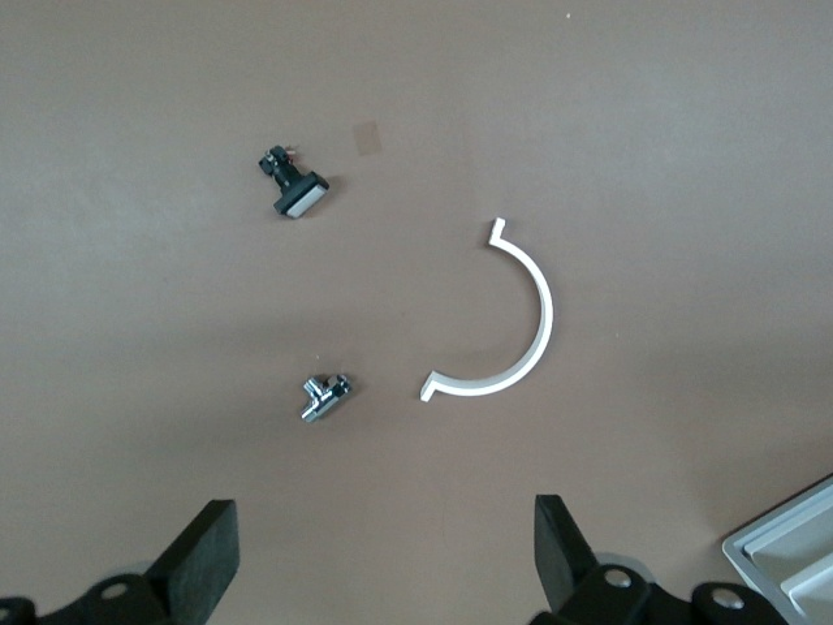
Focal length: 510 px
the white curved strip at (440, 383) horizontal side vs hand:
Right.
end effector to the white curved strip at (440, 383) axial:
35 cm.
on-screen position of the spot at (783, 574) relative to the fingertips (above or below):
Below.
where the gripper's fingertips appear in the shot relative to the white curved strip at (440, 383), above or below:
Below.
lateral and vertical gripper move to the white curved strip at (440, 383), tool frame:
Right: 3 cm, down: 3 cm.
